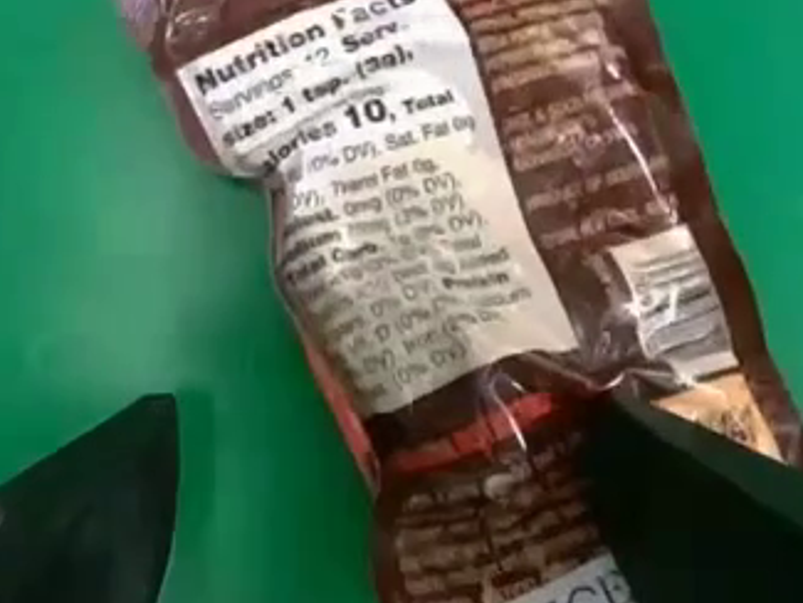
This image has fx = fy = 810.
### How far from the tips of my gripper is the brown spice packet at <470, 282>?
2.2 cm

